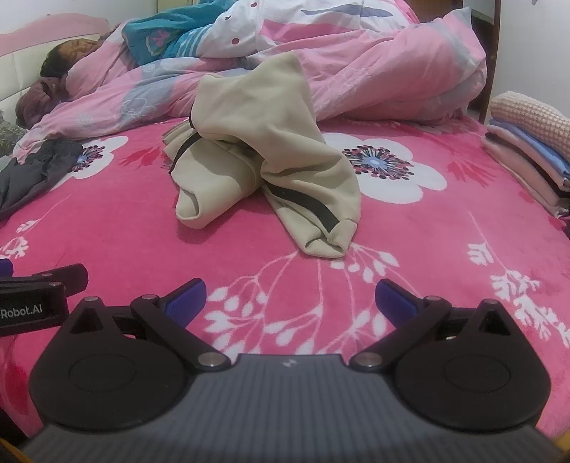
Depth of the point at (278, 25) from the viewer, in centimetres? About 58.7 centimetres
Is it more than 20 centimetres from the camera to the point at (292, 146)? Yep
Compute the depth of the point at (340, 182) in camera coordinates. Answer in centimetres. About 27.6 centimetres
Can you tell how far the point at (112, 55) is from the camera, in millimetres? About 637 millimetres
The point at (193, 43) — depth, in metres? About 0.625 metres
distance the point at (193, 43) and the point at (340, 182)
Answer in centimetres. About 69.2 centimetres
